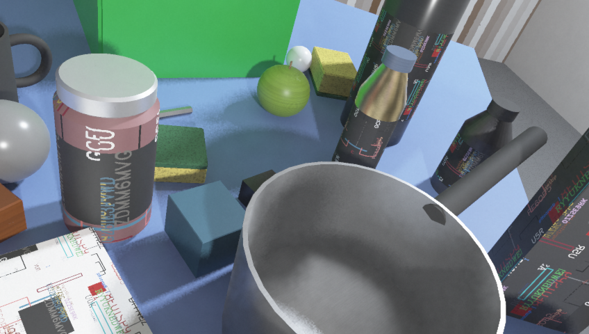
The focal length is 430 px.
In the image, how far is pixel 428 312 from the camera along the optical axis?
343 millimetres

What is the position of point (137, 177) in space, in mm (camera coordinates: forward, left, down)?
(304, 111, 7)

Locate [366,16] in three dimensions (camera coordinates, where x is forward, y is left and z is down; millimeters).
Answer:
(997, -166, -348)

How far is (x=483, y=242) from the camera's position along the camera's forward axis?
0.459 m

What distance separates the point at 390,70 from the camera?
40.0 cm

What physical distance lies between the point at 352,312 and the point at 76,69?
263 mm

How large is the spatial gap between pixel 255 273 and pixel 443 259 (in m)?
0.167

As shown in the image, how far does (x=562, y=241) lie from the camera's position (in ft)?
1.077

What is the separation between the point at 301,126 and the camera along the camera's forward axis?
1.788 ft

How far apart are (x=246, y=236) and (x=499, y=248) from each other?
9.80 inches

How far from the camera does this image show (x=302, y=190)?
0.336 meters

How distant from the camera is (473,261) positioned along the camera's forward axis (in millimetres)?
303

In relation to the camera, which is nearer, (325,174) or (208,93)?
(325,174)

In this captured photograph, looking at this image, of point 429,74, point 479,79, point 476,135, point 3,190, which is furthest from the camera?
point 479,79

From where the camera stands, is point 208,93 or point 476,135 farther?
point 208,93

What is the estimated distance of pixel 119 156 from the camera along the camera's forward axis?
28.2 cm

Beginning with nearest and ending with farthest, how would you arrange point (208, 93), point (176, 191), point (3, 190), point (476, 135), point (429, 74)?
point (3, 190) → point (176, 191) → point (476, 135) → point (429, 74) → point (208, 93)

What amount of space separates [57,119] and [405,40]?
1.170ft

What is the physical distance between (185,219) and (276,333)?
131 millimetres

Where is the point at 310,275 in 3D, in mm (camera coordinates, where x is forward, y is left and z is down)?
(358, -13, 90)

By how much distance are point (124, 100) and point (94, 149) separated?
40 mm

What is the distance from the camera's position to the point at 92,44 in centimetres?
53.7
